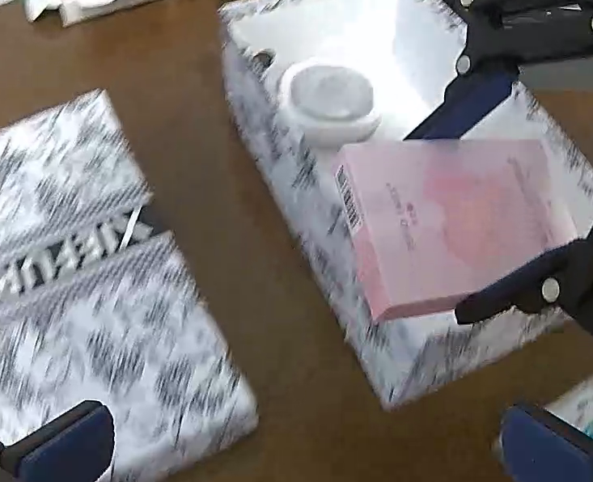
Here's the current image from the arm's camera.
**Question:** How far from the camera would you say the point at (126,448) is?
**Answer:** 294 millimetres.

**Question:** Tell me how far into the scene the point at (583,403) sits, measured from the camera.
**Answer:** I'd say 323 millimetres.

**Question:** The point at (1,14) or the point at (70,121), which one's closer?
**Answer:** The point at (70,121) is closer to the camera.

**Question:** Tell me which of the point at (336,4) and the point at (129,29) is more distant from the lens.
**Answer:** That would be the point at (129,29).

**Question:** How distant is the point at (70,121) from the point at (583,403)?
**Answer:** That's roughly 399 millimetres.

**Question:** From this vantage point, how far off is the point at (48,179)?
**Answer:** Its depth is about 391 millimetres.

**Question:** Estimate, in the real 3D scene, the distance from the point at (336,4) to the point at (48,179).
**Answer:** About 246 millimetres apart.

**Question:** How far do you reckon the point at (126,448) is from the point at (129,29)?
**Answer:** Roughly 403 millimetres in a straight line.

